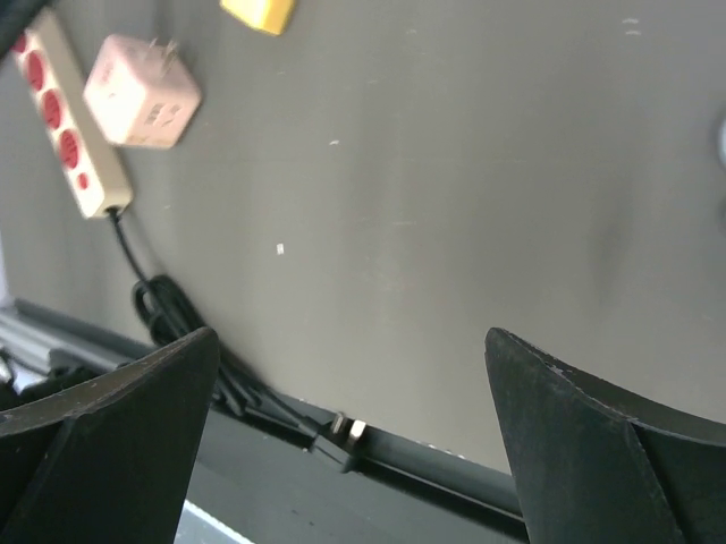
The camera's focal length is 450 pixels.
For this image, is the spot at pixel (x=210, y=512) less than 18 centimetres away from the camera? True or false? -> False.
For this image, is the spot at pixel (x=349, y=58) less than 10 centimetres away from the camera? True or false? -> False.
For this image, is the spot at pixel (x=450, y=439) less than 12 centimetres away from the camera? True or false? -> False.
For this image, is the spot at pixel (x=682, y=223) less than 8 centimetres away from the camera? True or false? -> False.
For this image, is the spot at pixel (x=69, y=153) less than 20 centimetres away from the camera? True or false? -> False.
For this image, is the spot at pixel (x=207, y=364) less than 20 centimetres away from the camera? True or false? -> True.
